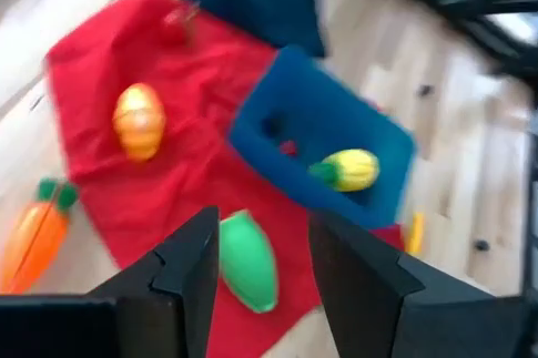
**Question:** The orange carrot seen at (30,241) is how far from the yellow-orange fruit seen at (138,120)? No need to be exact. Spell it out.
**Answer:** thirteen centimetres

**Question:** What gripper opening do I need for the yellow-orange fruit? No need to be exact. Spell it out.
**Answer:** five centimetres

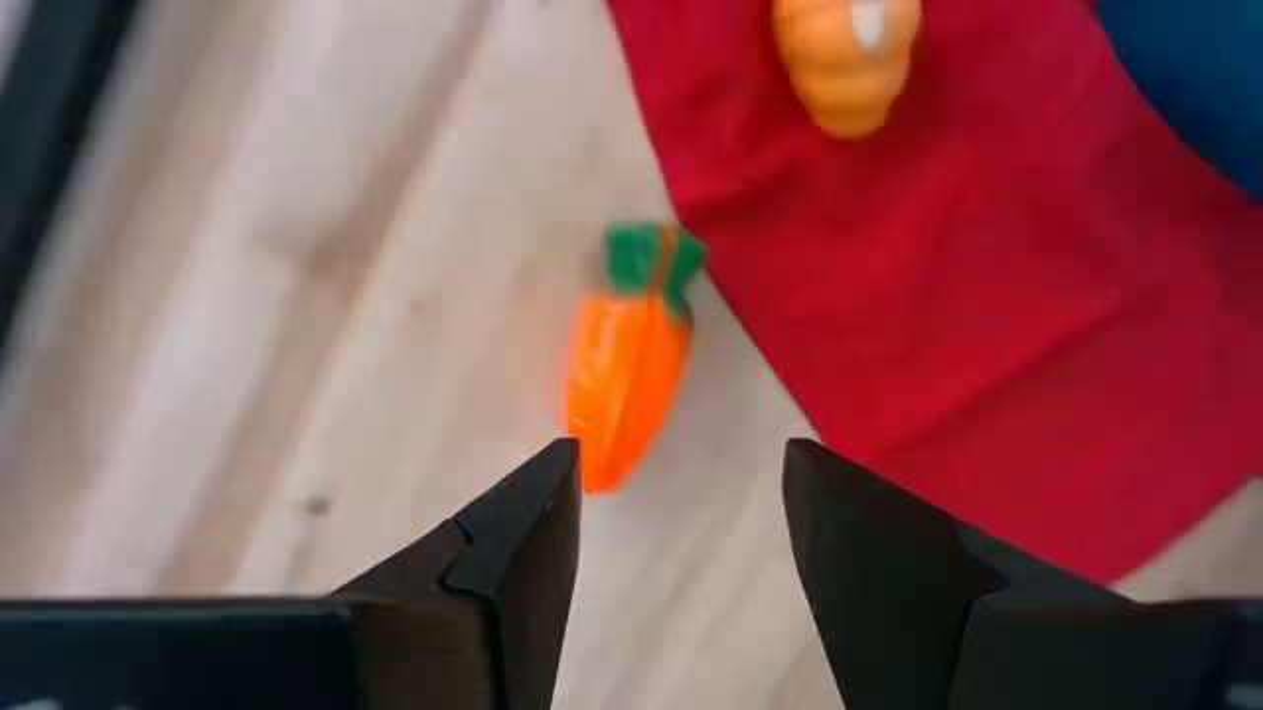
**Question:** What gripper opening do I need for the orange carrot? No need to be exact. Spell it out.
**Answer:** four centimetres

